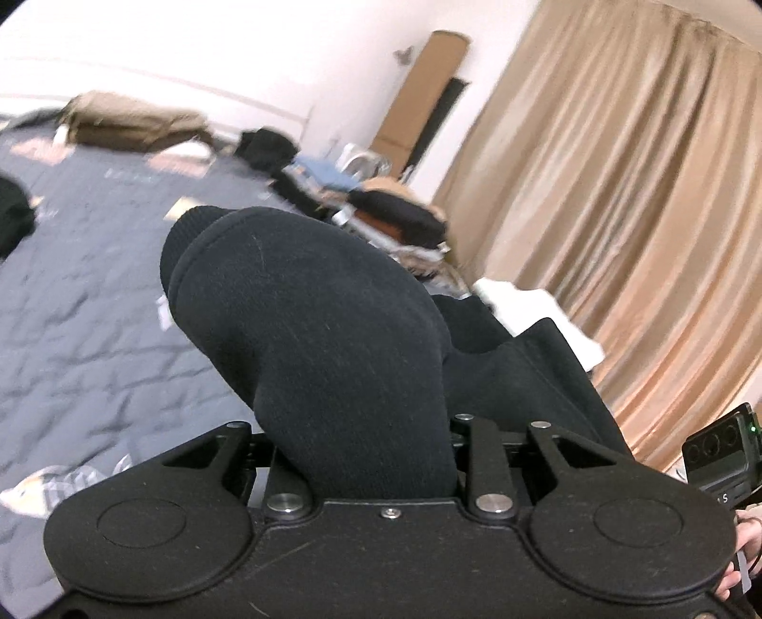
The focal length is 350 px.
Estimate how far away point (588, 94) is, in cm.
128.9
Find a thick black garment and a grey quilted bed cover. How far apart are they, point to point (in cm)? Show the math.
Thick black garment: pixel (422, 228), depth ≈ 101.1 cm
Grey quilted bed cover: pixel (99, 387), depth ≈ 26.1 cm
Difference in the image plane ≈ 50.4 cm
Depth difference = 101.1 - 26.1 = 75.0 cm
Straight-line distance = √(difference in the image plane² + depth difference²) = √(50.4² + 75.0²) = 90.4 cm
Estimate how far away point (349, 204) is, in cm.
109.7
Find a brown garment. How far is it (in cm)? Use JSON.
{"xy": [123, 127], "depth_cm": 84.2}
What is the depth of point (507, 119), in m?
1.556
